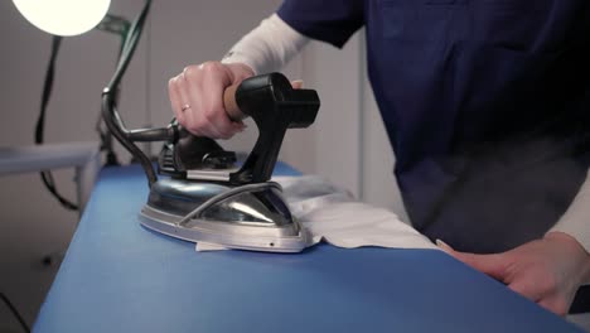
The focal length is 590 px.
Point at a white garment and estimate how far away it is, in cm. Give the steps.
Position in the image: (341, 218)
Opposite edges: (197, 244), (436, 246)
Size in the image = √((436 - 197)² + (246 - 244)²) = 239 px
Physical size ≈ 30.5 cm
Depth = focal length · physical size / size in the image = 590 · 30.5 / 239 = 75.3 cm
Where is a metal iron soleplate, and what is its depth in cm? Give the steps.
Position in the image: (230, 232)
Opposite edges: (140, 220), (312, 244)
Size in the image = √((312 - 140)² + (244 - 220)²) = 174 px
Physical size ≈ 18.5 cm
Depth = focal length · physical size / size in the image = 590 · 18.5 / 174 = 62.7 cm
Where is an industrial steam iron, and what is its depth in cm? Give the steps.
Position in the image: (219, 177)
Opposite edges: (141, 222), (318, 109)
Size in the image = √((318 - 141)² + (222 - 109)²) = 210 px
Physical size ≈ 23.6 cm
Depth = focal length · physical size / size in the image = 590 · 23.6 / 210 = 66.3 cm
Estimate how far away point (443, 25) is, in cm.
89.9
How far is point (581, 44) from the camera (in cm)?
81.9
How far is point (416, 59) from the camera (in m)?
0.934
